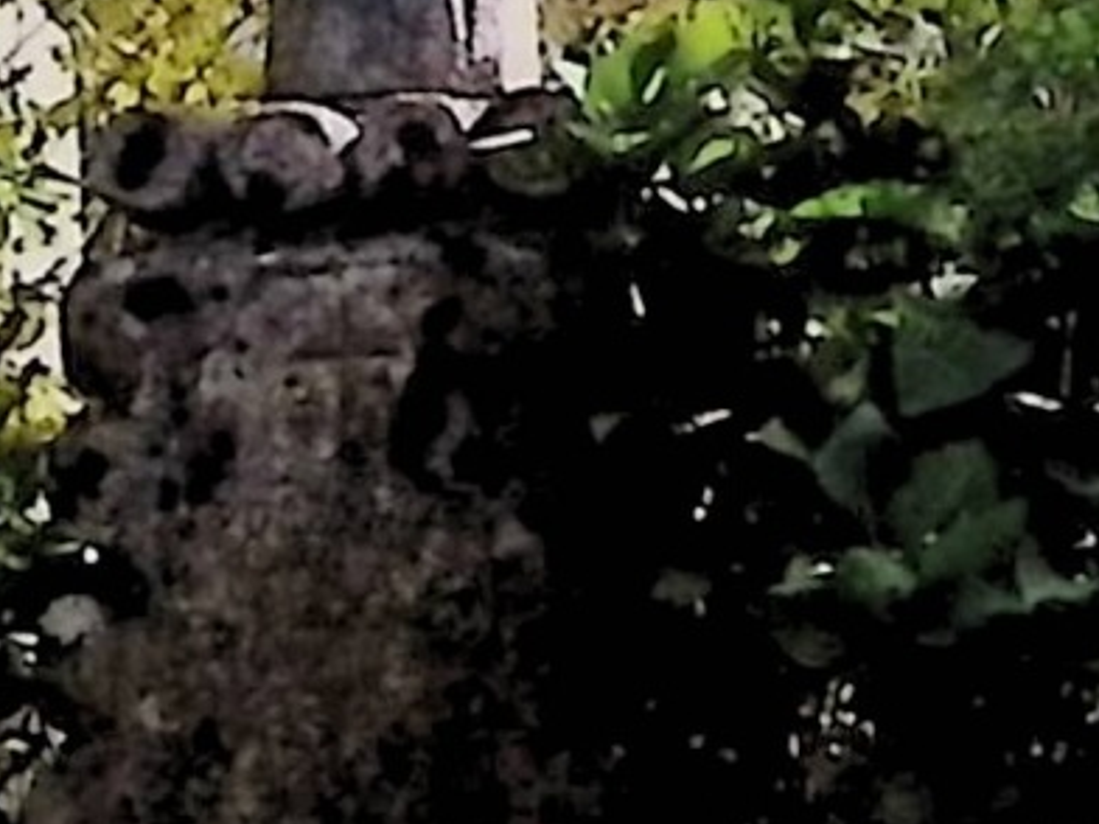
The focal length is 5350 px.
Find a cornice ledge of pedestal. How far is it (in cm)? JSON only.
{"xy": [312, 158], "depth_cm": 435.3}
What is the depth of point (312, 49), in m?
4.584
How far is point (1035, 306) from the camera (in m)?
4.258
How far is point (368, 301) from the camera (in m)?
4.333
